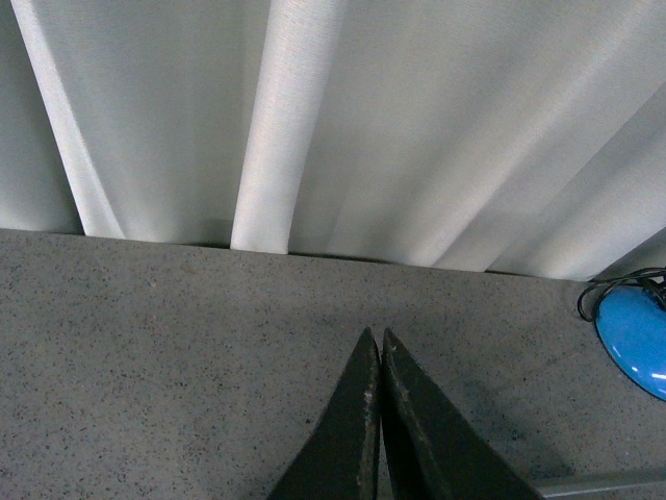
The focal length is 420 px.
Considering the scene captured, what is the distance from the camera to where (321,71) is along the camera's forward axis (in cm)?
23.4

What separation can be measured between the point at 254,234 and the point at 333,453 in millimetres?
332

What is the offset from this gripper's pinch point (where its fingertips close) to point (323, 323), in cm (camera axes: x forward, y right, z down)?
(27.9, -1.8, 4.0)

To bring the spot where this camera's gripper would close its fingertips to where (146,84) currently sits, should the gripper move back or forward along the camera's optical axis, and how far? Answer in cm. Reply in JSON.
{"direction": "forward", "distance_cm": 16.0}

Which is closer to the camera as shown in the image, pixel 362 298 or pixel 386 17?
pixel 386 17

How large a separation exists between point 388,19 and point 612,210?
0.308 meters

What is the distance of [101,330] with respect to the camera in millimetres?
327

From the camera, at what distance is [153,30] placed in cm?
24.1

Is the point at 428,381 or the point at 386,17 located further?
the point at 386,17

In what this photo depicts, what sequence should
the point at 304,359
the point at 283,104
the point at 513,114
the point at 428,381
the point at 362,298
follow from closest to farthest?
1. the point at 428,381
2. the point at 283,104
3. the point at 513,114
4. the point at 304,359
5. the point at 362,298

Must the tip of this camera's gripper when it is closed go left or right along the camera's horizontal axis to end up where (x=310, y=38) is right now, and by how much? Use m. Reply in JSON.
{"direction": "left", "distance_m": 0.021}

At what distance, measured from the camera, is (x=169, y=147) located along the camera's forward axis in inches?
12.29

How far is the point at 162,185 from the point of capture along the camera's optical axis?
1.102ft

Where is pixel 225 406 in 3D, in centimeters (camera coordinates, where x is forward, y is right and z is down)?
(31.6, -8.2, 11.5)

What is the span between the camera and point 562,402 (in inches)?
15.57

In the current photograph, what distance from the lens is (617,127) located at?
308 millimetres

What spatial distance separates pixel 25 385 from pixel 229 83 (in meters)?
0.261

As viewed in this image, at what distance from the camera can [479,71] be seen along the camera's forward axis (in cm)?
30.4

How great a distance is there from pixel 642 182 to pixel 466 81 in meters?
0.210

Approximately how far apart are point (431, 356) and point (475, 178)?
0.168m

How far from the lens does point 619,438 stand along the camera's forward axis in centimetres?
38.8

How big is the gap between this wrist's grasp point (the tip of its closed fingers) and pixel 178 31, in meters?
0.246

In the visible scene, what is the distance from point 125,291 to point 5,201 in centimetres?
11.7

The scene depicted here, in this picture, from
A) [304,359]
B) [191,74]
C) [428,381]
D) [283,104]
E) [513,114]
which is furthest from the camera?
[304,359]

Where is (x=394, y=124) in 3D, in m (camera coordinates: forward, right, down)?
(0.343, 0.051, -0.109)

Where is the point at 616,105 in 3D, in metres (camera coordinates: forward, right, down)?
(0.286, 0.198, -0.105)

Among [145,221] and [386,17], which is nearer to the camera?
[386,17]
